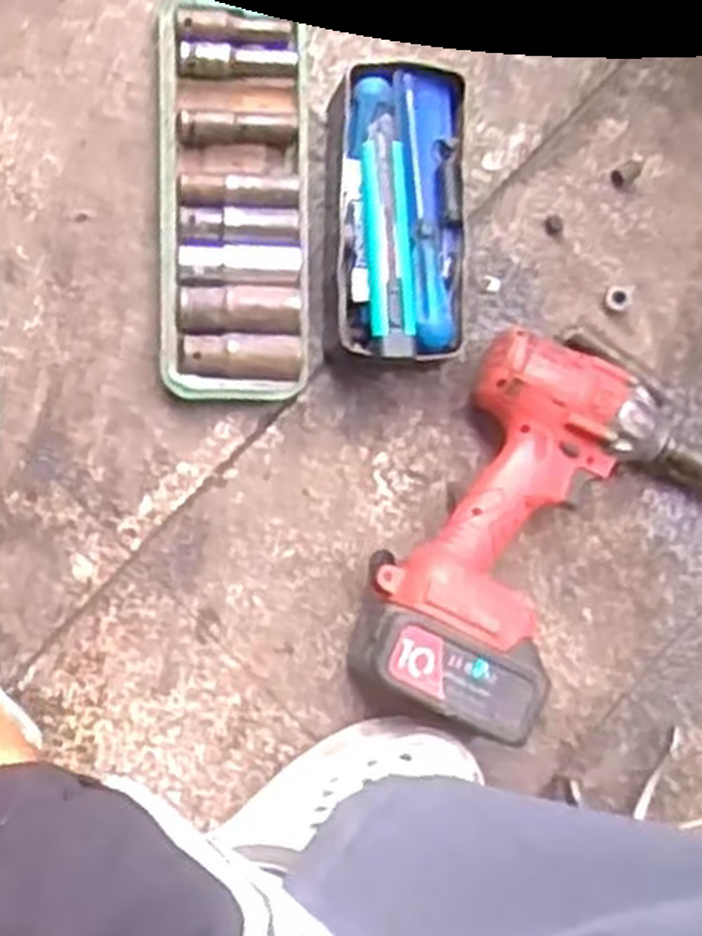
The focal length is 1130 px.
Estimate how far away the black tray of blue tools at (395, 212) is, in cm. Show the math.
Opposite edges: (397, 63), (395, 360)
Actual span ≈ 19.7 cm
Span in pixels = sqrt((397 - 395)^2 + (360 - 63)^2) = 297 px
Depth = focal length * actual span / span in pixels = 1130 * 19.7 / 297 = 75.0 cm
